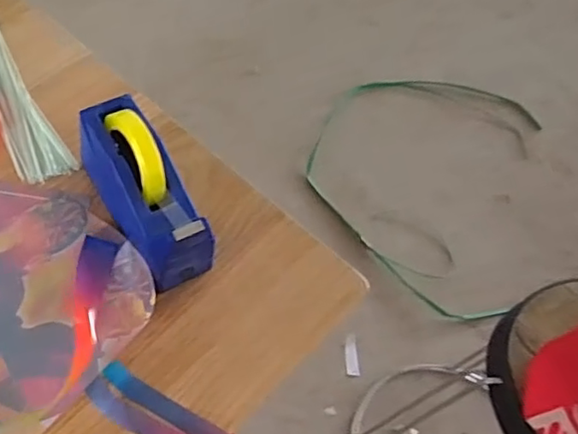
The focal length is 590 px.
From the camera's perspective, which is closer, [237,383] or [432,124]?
[237,383]

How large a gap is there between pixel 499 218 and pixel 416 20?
0.61 m

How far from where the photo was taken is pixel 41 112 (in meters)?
0.70

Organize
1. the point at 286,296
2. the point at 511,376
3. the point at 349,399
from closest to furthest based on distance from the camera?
the point at 286,296 < the point at 511,376 < the point at 349,399

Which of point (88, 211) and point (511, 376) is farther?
point (511, 376)

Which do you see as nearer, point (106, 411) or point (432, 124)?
point (106, 411)

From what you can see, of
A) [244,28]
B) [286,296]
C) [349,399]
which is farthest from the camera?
[244,28]

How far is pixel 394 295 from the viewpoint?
127.8 centimetres

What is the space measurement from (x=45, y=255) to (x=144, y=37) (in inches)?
42.73

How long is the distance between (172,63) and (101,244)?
101.9 cm

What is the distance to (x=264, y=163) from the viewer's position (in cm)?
143.0

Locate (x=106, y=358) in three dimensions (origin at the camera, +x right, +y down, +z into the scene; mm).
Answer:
(-183, 141, 568)

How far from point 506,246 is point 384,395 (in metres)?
0.45

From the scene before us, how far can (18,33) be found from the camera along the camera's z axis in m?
0.78

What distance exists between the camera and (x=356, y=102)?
56.35 inches

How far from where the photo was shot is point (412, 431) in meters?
1.10

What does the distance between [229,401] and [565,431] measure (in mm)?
333

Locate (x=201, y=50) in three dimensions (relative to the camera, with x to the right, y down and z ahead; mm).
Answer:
(-236, -443, 1535)

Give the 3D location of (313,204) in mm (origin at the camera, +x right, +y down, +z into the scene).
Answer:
(40, -29, 1294)

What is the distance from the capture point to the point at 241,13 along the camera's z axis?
1.55 m

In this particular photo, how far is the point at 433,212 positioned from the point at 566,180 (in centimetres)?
26.6

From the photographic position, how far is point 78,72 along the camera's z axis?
769 millimetres

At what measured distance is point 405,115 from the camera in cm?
143.1
